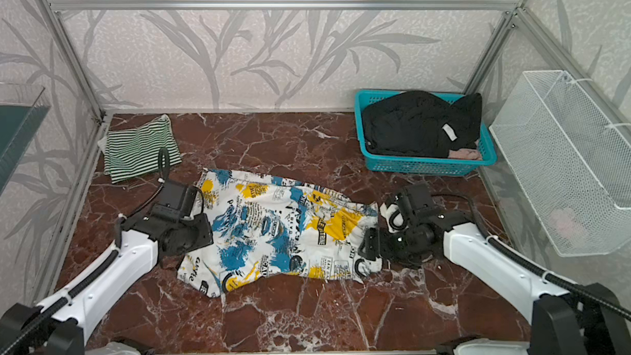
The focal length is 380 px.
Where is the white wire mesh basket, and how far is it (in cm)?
(598, 193), 62.5 cm
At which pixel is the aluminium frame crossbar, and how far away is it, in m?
(57, 1), 0.957 m
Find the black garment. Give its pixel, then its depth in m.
(419, 124), 1.066 m
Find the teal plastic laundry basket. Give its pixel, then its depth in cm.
(463, 162), 102.7 cm
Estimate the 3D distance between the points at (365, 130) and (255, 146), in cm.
32.8
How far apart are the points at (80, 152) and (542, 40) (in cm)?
128.7
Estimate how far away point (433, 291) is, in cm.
87.6
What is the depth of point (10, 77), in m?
0.86
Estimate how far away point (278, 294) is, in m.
0.87
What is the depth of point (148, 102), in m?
1.26
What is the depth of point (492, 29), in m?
1.05
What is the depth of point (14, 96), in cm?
88.8
